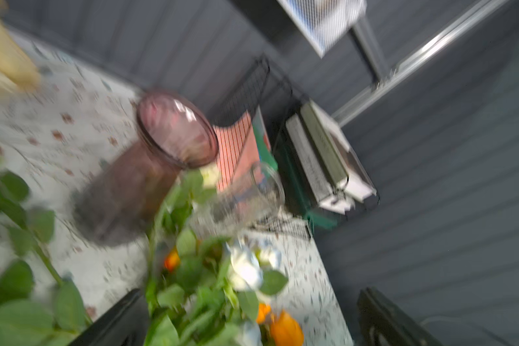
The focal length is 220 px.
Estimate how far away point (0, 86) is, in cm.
12.9
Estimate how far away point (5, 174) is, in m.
0.274
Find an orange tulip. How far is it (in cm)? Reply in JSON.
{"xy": [285, 329], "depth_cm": 40.2}
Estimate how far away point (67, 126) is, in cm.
36.9
